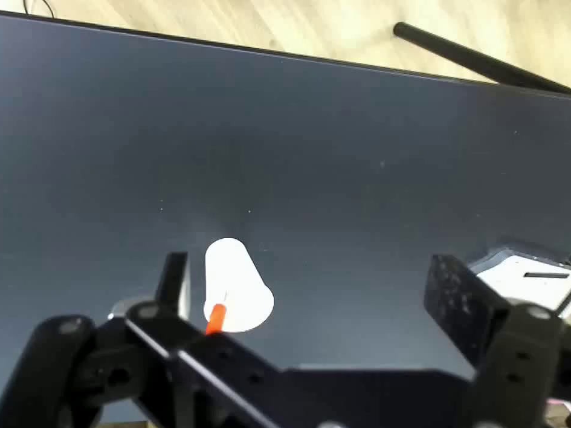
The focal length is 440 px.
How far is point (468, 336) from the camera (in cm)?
13.4
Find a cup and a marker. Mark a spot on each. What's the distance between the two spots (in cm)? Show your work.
Cup: pixel (234, 272), depth ≈ 57.8 cm
Marker: pixel (216, 319), depth ≈ 55.9 cm
Gap across the image ≈ 6.2 cm
Depth gap = 57.8 - 55.9 = 1.9 cm
Straight-line distance = sqrt(gap across the image^2 + depth gap^2) = sqrt(6.2^2 + 1.9^2) = 6.5 cm
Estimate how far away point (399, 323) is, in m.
0.816
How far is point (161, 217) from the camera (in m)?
0.599
